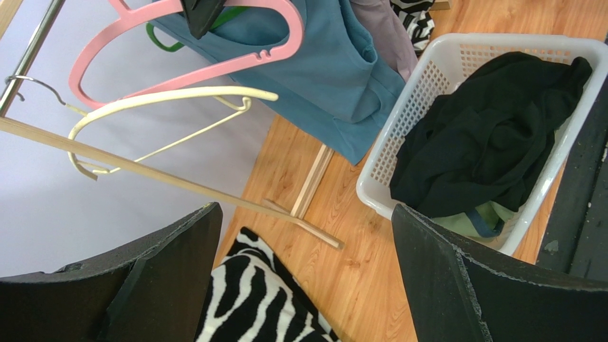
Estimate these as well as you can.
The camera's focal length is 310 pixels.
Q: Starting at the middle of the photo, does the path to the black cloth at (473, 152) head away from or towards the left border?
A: Away from
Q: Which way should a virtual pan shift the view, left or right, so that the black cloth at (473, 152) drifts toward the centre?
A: Right
